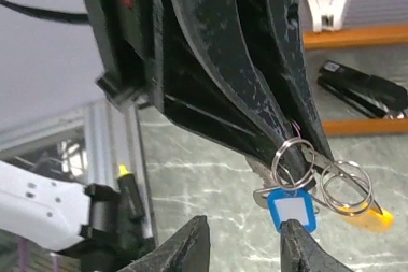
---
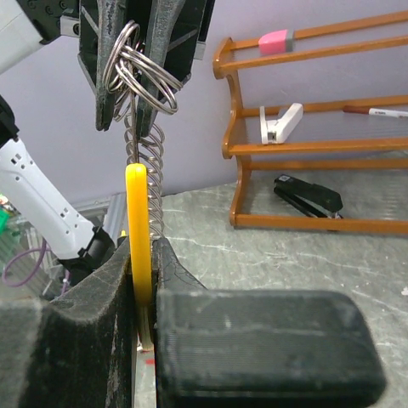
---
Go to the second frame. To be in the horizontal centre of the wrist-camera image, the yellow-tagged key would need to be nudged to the right.
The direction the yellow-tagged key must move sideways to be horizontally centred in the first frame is left.
